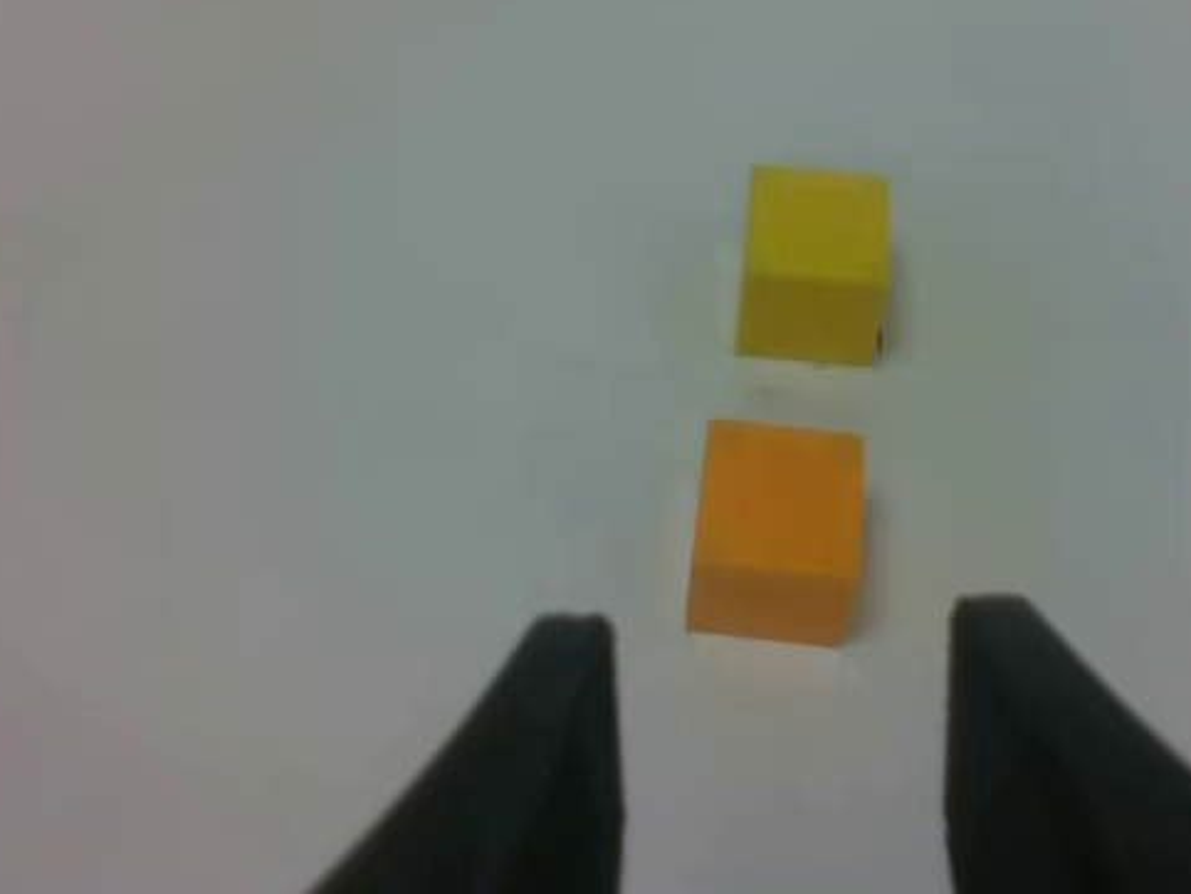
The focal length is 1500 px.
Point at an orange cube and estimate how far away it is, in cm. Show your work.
Location: (777, 529)
Edge pixels: (769, 641), (794, 427)
Size in the image = √((794 - 769)² + (641 - 427)²) = 215 px
True size ≈ 5.3 cm
Distance from the camera = focal length · true size / size in the image = 1500 · 5.3 / 215 = 37.0 cm
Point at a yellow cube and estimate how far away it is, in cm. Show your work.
Location: (814, 263)
Edge pixels: (808, 362), (827, 168)
Size in the image = √((827 - 808)² + (362 - 168)²) = 195 px
True size ≈ 5.5 cm
Distance from the camera = focal length · true size / size in the image = 1500 · 5.5 / 195 = 42.3 cm
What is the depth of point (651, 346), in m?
0.429
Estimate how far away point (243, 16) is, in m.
0.503
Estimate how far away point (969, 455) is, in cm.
41.3
